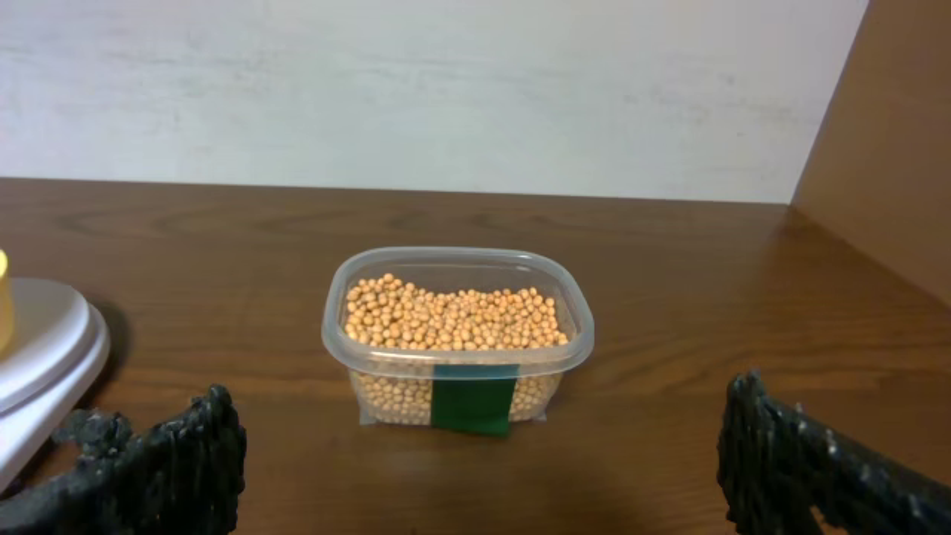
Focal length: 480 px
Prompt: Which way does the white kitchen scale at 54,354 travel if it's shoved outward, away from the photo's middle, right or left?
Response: left

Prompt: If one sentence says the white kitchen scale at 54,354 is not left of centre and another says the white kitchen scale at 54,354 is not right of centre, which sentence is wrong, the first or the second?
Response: the first

